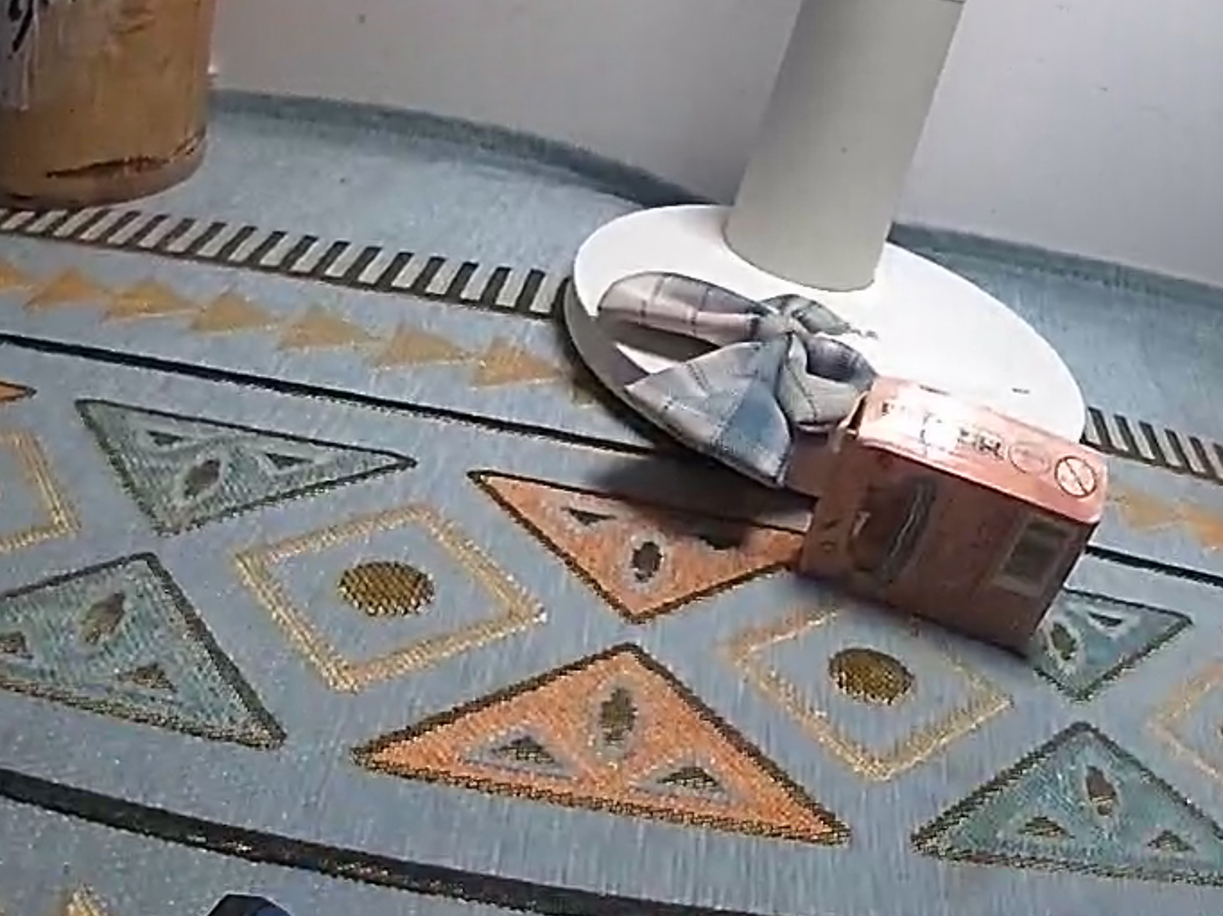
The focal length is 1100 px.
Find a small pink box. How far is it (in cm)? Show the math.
Pixel: (958, 515)
Endpoints: (829, 469), (1082, 555)
Size in pixels = sqrt((1082 - 829)^2 + (555 - 469)^2) = 267 px
Real size ≈ 5.7 cm
Distance from the camera = focal length * real size / size in pixels = 1100 * 5.7 / 267 = 23.5 cm
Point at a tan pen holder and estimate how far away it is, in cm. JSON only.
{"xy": [88, 22], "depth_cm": 25.5}
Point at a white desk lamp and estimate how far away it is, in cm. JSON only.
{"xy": [913, 4], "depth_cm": 27.6}
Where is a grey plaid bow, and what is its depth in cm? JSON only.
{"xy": [752, 362], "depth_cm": 24.9}
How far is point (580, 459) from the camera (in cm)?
25.9
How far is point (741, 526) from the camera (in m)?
0.256
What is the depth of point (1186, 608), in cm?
28.3
